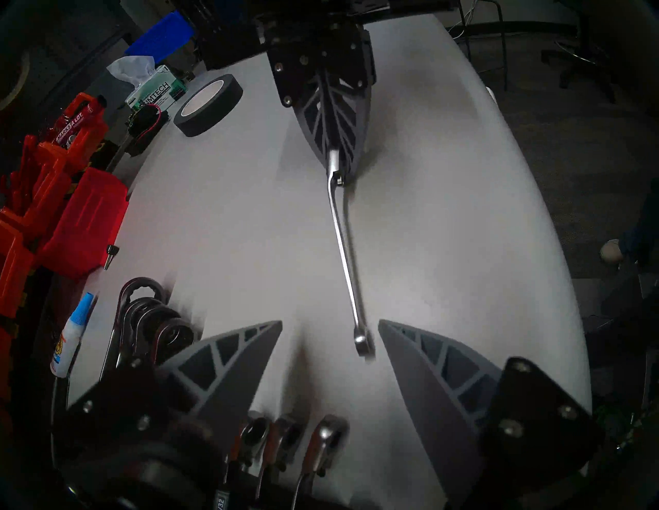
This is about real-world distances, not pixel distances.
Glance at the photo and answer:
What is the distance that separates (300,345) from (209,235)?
5.28 inches

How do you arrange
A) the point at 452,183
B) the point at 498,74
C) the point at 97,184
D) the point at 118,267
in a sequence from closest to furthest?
the point at 452,183, the point at 118,267, the point at 97,184, the point at 498,74

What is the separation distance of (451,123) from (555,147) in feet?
4.61

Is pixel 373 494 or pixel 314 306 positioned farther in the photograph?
pixel 314 306

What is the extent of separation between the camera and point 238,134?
276 mm

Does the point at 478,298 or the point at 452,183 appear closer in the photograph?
the point at 478,298

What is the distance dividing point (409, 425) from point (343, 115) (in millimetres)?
165

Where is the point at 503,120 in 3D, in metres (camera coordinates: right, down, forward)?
(0.122, -0.094, 0.153)

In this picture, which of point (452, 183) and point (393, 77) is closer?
point (452, 183)

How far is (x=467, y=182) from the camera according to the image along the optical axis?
14.1 centimetres

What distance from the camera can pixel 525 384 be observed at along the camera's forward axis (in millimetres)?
53

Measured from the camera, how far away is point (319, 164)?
0.20 meters

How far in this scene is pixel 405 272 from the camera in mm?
131

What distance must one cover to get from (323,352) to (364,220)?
8.1 centimetres

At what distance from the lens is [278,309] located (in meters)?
0.15

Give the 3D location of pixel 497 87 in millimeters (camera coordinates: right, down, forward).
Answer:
(1042, -1044, 1318)

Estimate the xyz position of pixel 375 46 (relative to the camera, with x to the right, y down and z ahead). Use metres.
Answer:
(0.055, -0.245, 0.261)

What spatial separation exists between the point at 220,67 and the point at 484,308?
205 mm

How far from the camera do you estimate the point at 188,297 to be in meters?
0.19

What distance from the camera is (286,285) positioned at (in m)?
0.16

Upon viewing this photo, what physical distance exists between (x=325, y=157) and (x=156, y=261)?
190mm

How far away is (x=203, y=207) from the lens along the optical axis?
234 millimetres

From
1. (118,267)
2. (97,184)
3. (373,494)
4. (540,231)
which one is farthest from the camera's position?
(97,184)
